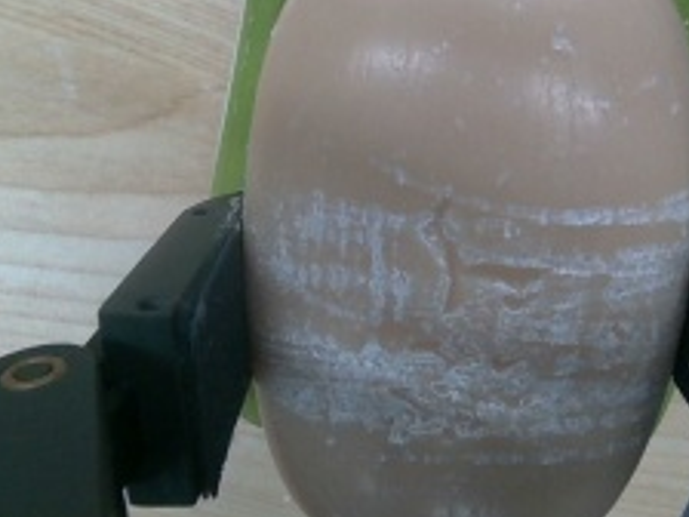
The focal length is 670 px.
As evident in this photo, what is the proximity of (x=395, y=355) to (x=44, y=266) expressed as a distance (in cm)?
11.8

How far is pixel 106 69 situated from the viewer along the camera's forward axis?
0.15m

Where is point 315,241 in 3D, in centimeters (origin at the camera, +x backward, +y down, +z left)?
(-7.3, -0.2, 0.3)

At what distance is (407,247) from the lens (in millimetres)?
70

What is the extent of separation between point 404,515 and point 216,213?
45mm

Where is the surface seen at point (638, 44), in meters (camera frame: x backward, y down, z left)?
(-0.066, -0.022, -0.031)

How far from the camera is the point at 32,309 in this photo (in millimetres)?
169

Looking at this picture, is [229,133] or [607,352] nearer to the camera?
[607,352]

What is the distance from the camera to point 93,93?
0.15 m

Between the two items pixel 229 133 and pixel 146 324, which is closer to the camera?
pixel 146 324

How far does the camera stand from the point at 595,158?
0.214 ft

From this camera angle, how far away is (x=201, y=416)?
0.235 ft

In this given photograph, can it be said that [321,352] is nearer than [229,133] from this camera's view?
Yes

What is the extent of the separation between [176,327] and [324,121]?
25mm

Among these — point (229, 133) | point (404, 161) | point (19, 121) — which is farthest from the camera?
point (19, 121)

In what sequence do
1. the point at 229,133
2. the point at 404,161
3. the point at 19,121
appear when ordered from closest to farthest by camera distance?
the point at 404,161
the point at 229,133
the point at 19,121

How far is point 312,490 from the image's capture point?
8.5cm

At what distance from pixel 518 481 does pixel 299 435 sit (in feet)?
0.09

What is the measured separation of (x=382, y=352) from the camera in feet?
0.24

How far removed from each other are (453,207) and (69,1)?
0.369 feet

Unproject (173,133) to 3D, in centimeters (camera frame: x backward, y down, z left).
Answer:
(-15.1, -2.8, 3.7)

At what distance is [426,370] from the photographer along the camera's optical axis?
74mm
